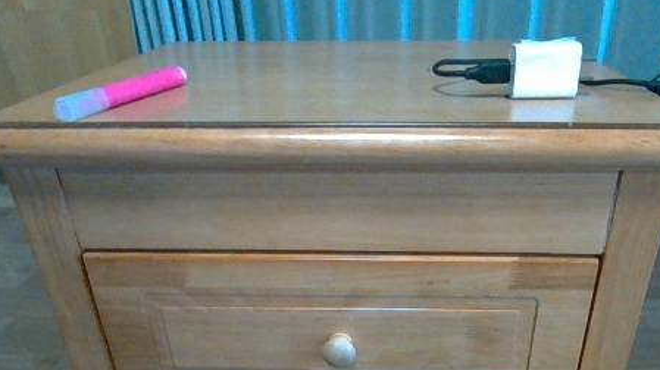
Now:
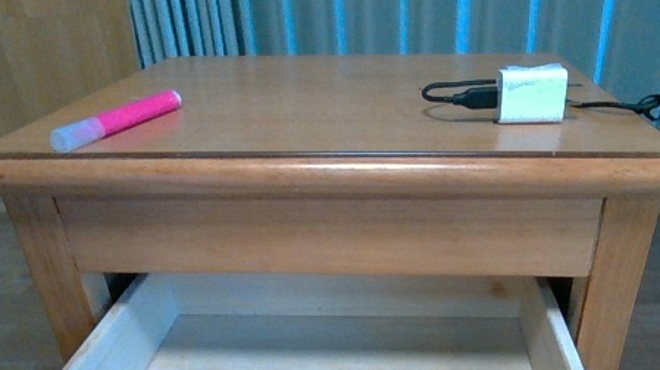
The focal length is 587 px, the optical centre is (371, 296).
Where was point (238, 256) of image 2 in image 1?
[245, 231]
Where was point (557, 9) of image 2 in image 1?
[559, 5]
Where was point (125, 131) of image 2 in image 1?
[129, 104]
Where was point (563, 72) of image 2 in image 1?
[578, 46]
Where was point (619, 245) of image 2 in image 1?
[634, 221]
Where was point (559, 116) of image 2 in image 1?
[573, 91]
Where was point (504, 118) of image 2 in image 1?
[517, 92]
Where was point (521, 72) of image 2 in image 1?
[534, 46]
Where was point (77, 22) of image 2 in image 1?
[76, 15]
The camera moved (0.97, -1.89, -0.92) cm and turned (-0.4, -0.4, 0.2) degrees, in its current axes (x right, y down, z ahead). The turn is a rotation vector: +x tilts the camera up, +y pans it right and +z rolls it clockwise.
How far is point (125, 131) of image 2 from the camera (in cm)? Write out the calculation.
Match in image 1: (129, 104)
Lens distortion: small
Without the rotation = (129, 104) rotated by (0.4, 0.4, -0.2) degrees = (133, 101)
Parallax in y = 101 - 131 = -30 px
Pixels from centre = 101 - 296 = -195 px
Depth = (focal length × move down - pixels from centre × move ahead) / parallax = (587 × (-1.89) - (-195) × (-0.92)) / (-30) = (-1109.43 - 179.4) / (-30) = -1288.83 / (-30) = 43.0 cm
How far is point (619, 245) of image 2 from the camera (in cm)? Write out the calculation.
Match in image 1: (634, 221)
Lens distortion: small
Without the rotation = (634, 221) rotated by (0.4, 0.4, -0.2) degrees = (639, 216)
Parallax in y = 216 - 245 = -29 px
Pixels from centre = 216 - 296 = -80 px
Depth = (focal length × move down - pixels from centre × move ahead) / parallax = (587 × (-1.89) - (-80) × (-0.92)) / (-29) = (-1109.43 - 73.6) / (-29) = -1183.03 / (-29) = 40.8 cm
